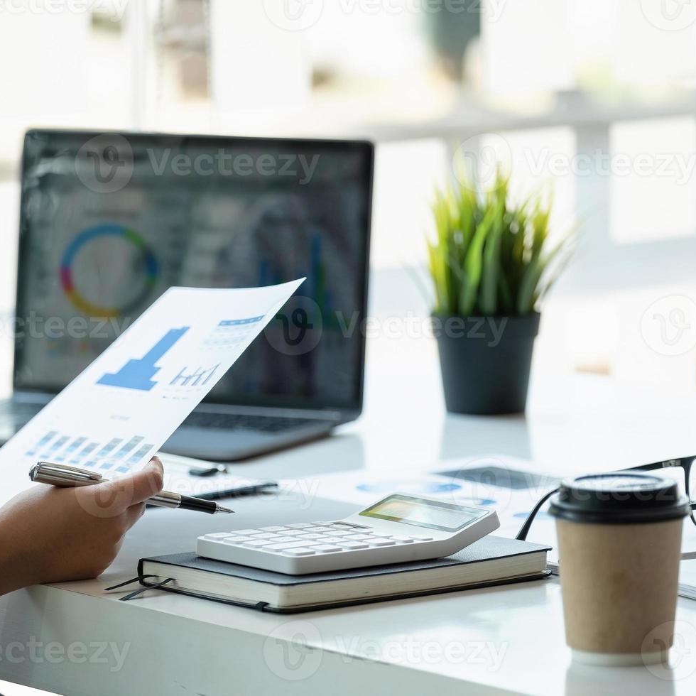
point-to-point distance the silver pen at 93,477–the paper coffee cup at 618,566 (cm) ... 33
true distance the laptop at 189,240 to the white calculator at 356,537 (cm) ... 69
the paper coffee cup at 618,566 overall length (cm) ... 9
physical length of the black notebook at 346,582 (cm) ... 22
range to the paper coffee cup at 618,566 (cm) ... 86
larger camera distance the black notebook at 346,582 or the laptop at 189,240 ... laptop
